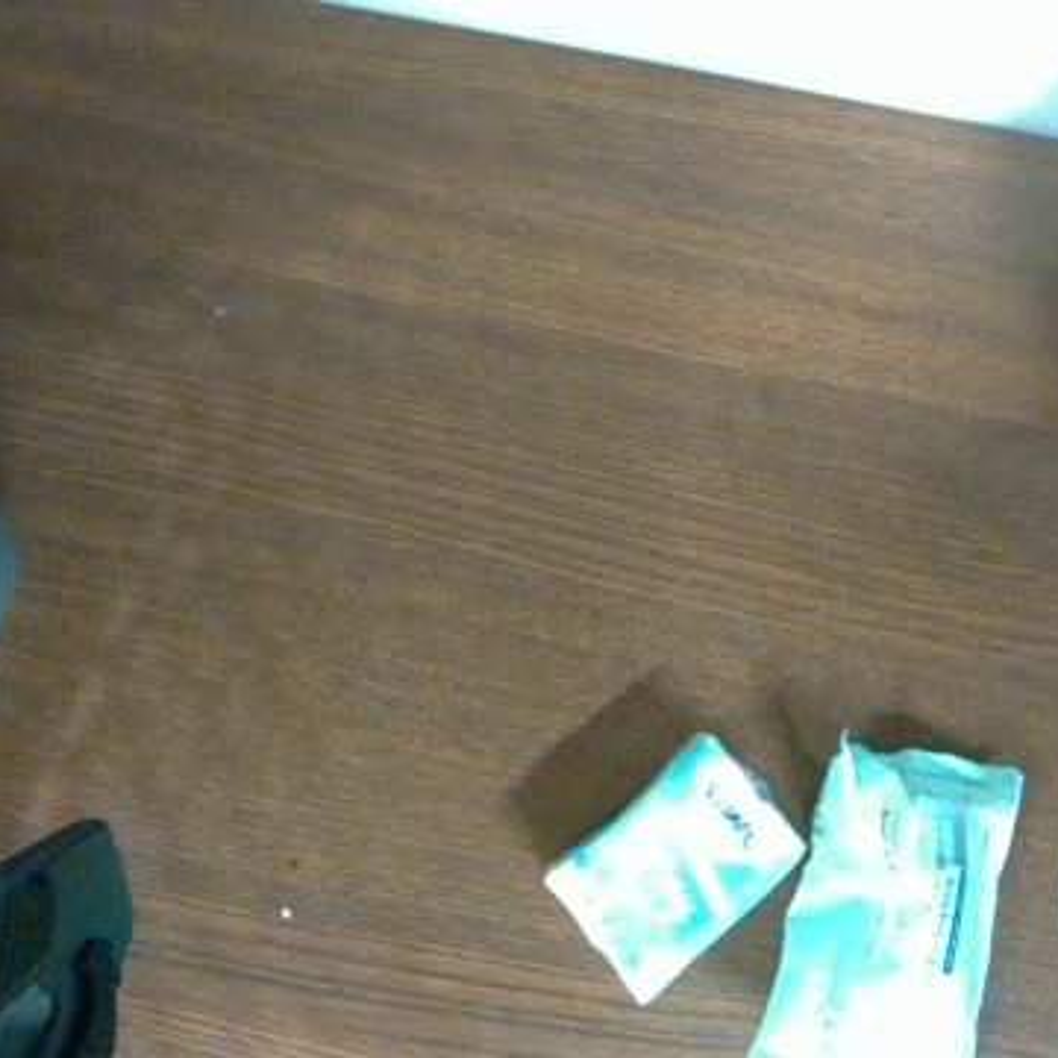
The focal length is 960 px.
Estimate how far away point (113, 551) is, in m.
0.37
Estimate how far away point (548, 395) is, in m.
0.40
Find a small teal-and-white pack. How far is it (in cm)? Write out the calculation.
Position in the image: (677, 868)
Edges: (591, 943), (763, 786)
Apparent span = √((763 - 591)² + (943 - 786)²) = 233 px
True span ≈ 7.7 cm
Distance from the camera = focal length · true span / apparent span = 960 · 7.7 / 233 = 31.7 cm
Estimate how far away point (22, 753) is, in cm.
34.7
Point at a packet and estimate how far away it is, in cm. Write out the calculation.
Position in the image: (880, 983)
Edges: (798, 895), (991, 933)
Apparent span = √((991 - 798)² + (933 - 895)²) = 197 px
True span ≈ 6.4 cm
Distance from the camera = focal length · true span / apparent span = 960 · 6.4 / 197 = 31.2 cm
